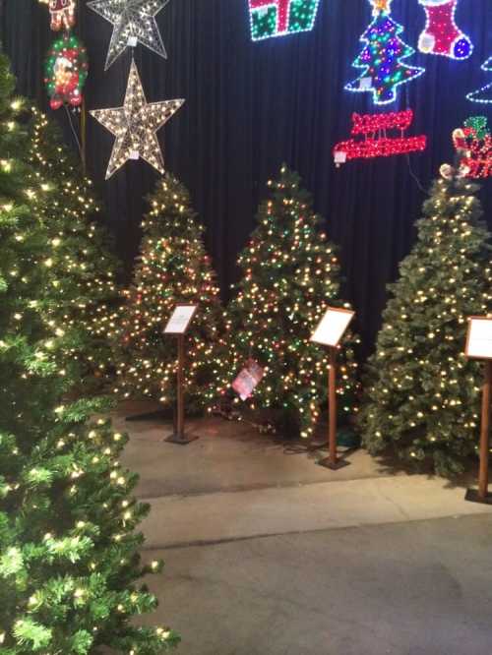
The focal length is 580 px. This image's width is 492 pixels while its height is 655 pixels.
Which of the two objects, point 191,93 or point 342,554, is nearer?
point 342,554

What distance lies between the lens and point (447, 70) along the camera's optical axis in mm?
5020

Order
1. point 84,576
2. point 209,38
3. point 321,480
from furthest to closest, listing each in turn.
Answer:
point 209,38
point 321,480
point 84,576

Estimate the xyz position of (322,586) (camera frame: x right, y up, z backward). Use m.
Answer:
(0.37, -1.25, -2.80)

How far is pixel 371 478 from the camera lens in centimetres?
418

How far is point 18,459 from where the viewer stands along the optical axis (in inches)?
66.2

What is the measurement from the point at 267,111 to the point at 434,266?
2.81 m

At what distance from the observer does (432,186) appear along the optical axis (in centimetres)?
461

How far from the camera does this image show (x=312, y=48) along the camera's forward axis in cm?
570

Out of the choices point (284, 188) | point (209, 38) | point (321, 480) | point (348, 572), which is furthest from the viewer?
point (209, 38)

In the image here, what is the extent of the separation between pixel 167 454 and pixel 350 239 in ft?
8.69

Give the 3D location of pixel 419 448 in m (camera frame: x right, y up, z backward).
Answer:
(1.23, -0.86, -4.09)

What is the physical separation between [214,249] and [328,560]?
13.5 feet

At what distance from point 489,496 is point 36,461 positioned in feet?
10.3

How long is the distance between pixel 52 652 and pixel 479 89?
5072 millimetres

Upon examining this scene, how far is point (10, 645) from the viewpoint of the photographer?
1565 mm

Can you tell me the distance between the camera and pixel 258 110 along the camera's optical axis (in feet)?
20.0

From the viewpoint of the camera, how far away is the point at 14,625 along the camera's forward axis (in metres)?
1.53

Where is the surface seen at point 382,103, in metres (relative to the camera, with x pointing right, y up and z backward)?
(1.25, 2.05, -5.29)

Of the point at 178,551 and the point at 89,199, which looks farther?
the point at 89,199

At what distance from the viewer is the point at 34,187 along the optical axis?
203 centimetres

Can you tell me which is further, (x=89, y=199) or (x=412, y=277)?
(x=89, y=199)

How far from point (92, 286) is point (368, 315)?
2.94 metres
